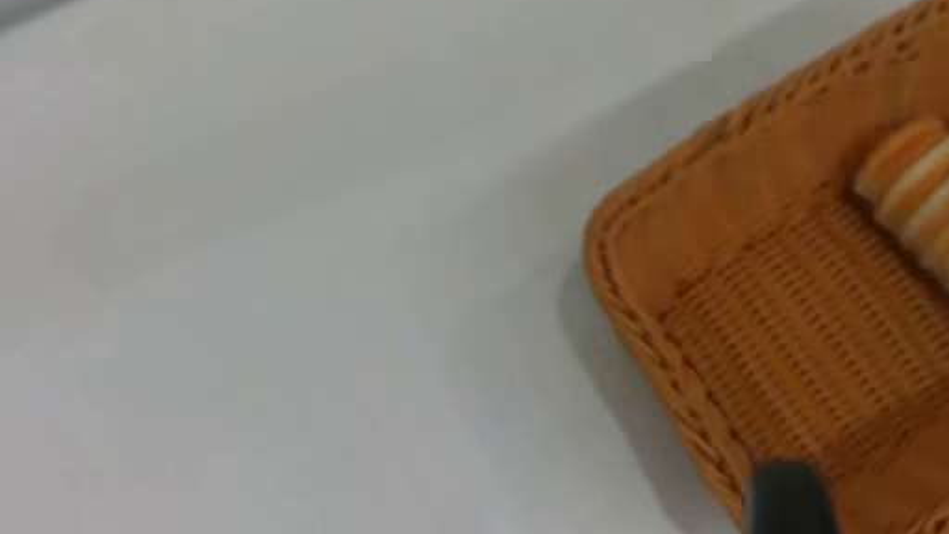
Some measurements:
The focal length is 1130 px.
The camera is 22.3 in above the table.
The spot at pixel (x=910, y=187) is 1.9 in above the table.
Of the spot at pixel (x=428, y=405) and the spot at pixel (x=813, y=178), the spot at pixel (x=428, y=405) is lower.
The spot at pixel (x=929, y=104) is 1.3 in above the table.
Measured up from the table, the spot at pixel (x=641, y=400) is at 0.0 in.
